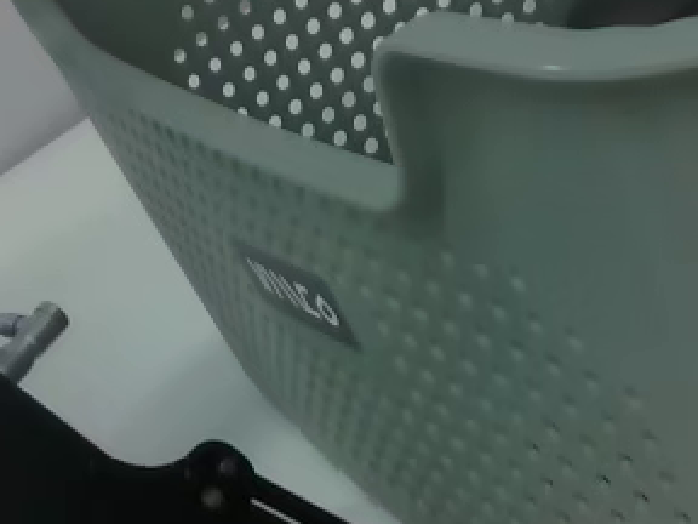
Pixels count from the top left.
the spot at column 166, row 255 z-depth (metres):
0.631
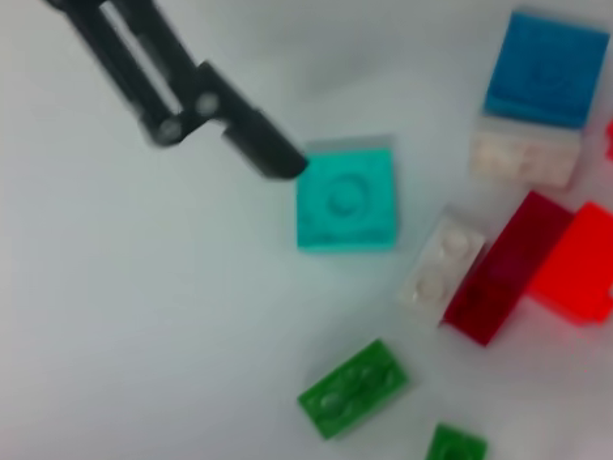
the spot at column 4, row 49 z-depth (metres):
0.289
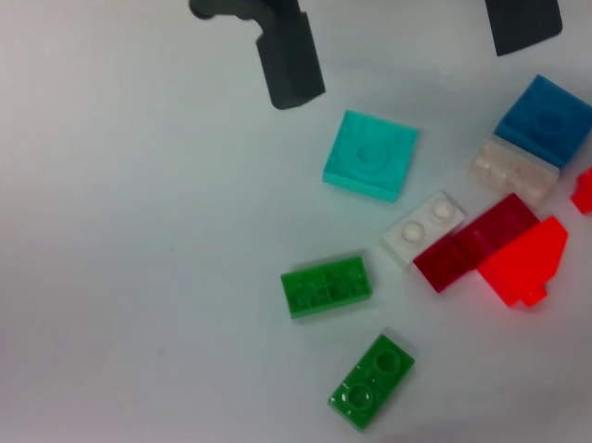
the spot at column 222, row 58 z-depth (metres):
0.259
